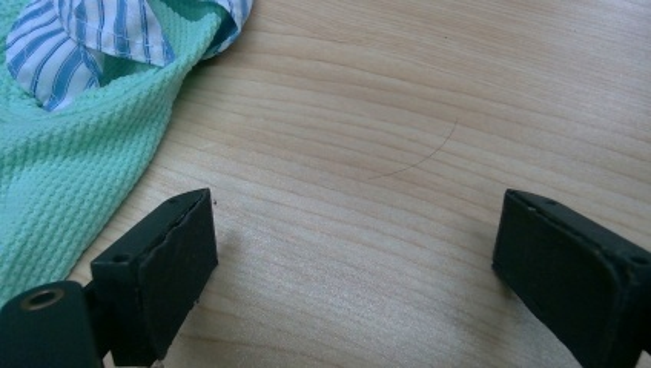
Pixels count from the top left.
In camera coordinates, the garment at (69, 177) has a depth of 0.103 m.
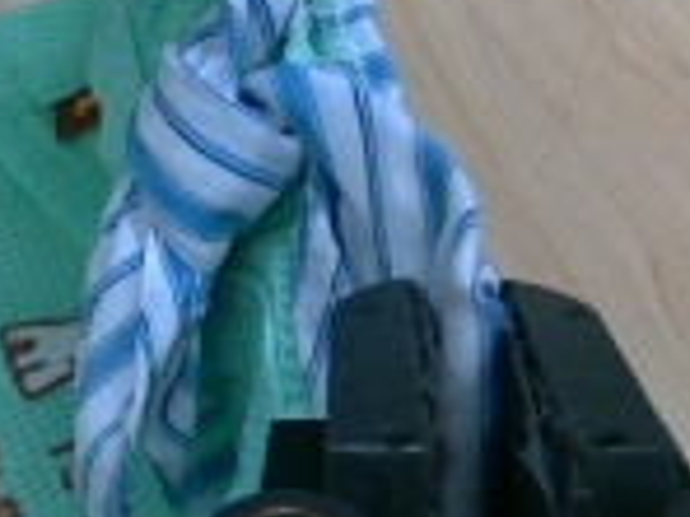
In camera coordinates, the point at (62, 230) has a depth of 0.203 m.
